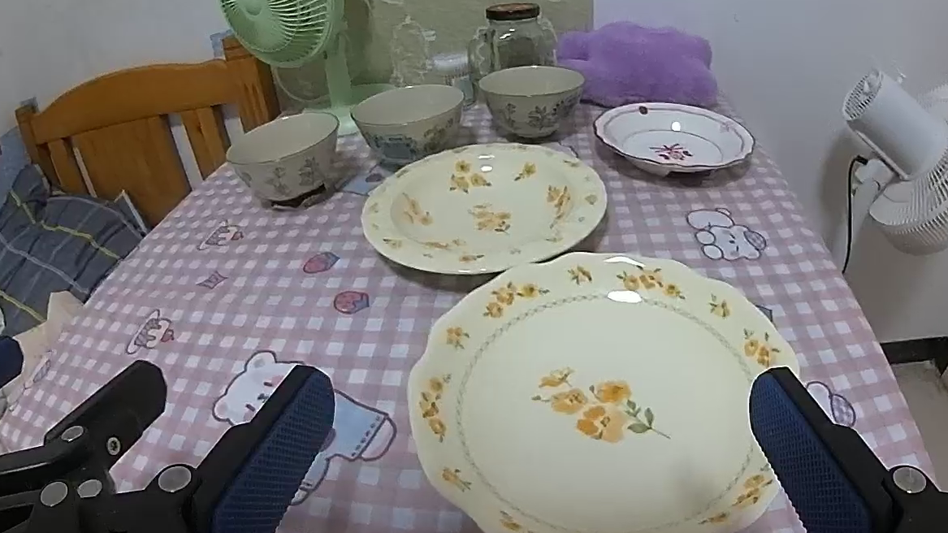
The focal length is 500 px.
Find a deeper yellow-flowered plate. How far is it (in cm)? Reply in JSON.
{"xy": [474, 209], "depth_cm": 45.7}
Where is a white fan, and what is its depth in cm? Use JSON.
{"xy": [944, 150], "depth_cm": 53.5}
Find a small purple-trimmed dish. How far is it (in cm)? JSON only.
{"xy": [664, 139], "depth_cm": 57.4}
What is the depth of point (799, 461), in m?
0.083
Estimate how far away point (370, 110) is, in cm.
54.2
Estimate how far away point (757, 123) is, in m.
0.775
